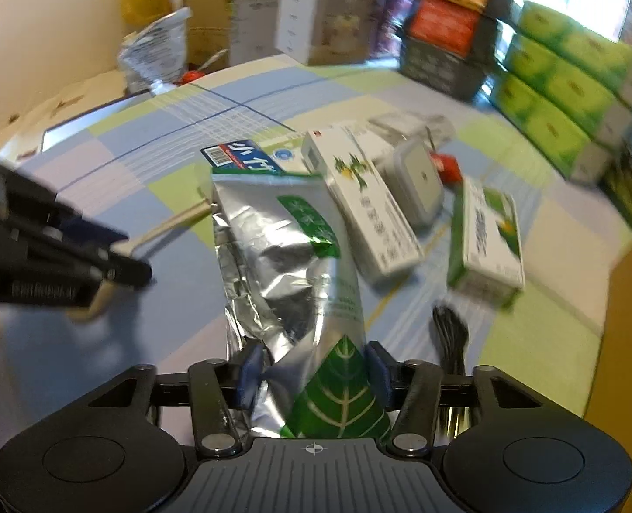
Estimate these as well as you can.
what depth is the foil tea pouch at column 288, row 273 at Roughly 139 mm
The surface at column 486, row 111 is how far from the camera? Roughly 498 mm
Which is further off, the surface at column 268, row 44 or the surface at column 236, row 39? The surface at column 268, row 44
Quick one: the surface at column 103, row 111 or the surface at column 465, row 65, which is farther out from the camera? The surface at column 103, row 111
